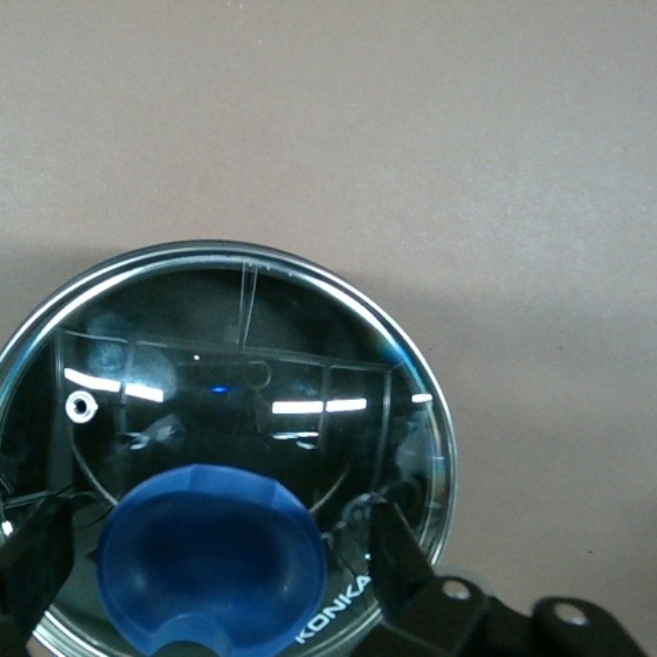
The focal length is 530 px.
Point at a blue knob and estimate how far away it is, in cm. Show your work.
Pixel: (207, 555)
Edges: (96, 560), (326, 560)
Apparent size = 326 - 96 = 230 px
True size ~ 6.0 cm
Distance = focal length * true size / apparent size = 530 * 6.0 / 230 = 13.8 cm
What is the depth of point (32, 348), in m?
0.179
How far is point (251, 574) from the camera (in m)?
0.141
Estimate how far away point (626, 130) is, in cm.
25.3
